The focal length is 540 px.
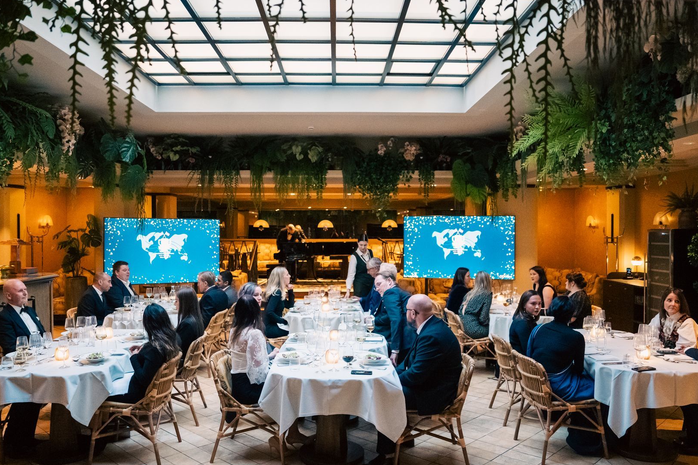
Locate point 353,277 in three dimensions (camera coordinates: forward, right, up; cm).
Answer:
(1022, 8, -84)

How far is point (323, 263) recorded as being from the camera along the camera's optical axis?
50.8 ft

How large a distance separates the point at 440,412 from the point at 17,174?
12.1m

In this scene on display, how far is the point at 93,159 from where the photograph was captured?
902cm

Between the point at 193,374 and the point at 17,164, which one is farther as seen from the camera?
the point at 17,164

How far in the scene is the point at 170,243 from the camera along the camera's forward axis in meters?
10.9

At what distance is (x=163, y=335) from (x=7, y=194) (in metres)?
10.7

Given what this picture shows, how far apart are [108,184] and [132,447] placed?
5.34 m

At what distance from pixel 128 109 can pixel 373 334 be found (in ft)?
17.8

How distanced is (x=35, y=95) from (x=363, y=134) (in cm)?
543

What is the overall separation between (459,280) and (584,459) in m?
3.87

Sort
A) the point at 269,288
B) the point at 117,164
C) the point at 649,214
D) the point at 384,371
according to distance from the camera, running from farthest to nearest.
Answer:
the point at 649,214 > the point at 117,164 > the point at 269,288 > the point at 384,371

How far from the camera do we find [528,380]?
5105mm

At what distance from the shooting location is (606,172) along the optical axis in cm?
545

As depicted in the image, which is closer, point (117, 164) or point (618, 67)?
point (618, 67)

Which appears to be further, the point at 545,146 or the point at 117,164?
the point at 117,164

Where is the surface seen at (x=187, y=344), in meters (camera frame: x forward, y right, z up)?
(6.01, -1.79, -1.25)

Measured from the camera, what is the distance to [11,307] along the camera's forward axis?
17.8 feet

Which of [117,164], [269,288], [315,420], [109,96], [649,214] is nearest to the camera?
[109,96]

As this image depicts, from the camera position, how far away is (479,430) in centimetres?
568

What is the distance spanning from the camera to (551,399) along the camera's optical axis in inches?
195

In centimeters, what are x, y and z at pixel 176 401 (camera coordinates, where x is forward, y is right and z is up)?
(664, -212, -208)

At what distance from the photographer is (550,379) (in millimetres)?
4985
